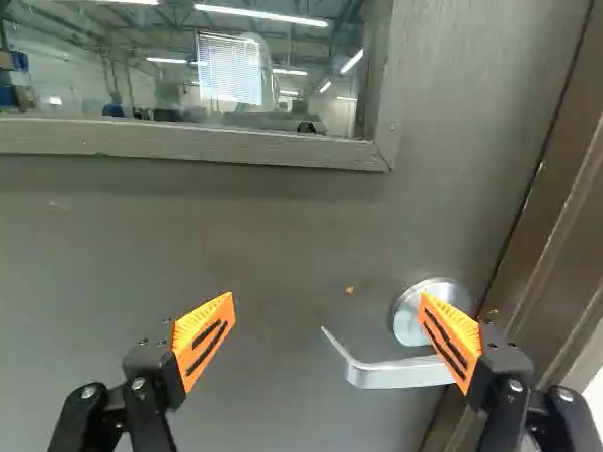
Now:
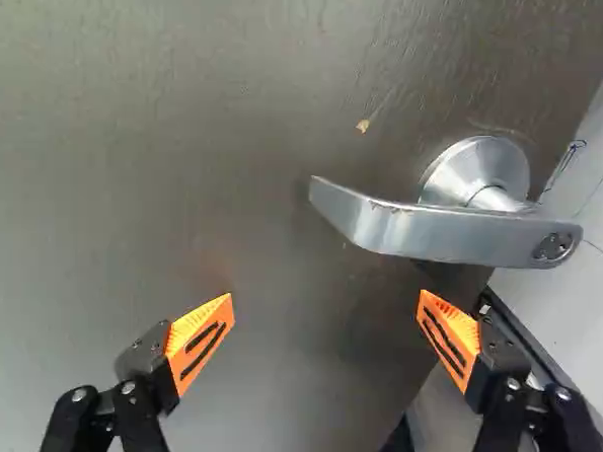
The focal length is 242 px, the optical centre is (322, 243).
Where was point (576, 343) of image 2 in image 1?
hidden
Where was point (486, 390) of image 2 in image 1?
on the gripper
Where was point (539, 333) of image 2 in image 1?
hidden
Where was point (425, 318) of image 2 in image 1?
on the gripper
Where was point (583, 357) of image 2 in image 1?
hidden
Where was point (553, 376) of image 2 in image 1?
hidden
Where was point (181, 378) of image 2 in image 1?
moved
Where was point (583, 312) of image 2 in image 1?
hidden
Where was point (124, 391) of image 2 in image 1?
on the gripper
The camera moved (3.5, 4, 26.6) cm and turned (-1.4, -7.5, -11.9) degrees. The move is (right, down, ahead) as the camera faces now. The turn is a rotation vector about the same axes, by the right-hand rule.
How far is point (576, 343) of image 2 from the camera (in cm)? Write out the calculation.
Same point in image 1: hidden, so can't triangulate
Depth by eye ≈ 43.0 cm
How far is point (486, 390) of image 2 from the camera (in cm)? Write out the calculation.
Same point in image 1: it moves with the camera, so can't triangulate
Depth by eye ≈ 10.8 cm
